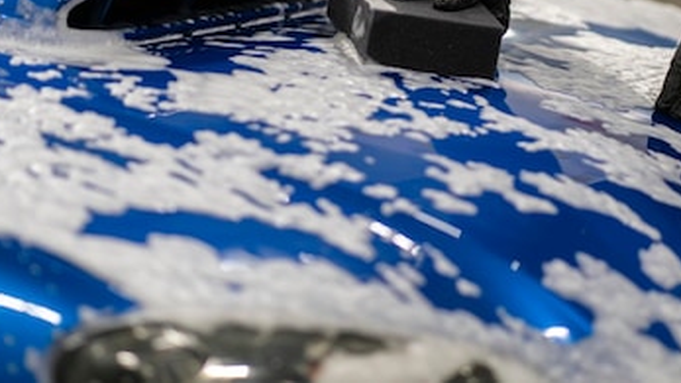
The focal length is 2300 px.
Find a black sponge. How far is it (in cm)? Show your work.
Position in the image: (413, 30)
Endpoints: (328, 0), (497, 57)
Span in the image = sqrt((497 - 328)**2 + (57 - 0)**2) = 178 px
Physical span ~ 16.9 cm
Depth = focal length * physical span / span in the image = 2300 * 16.9 / 178 = 218.4 cm
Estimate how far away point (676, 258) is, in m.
1.91
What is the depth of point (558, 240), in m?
1.88
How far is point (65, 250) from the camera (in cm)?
174.9
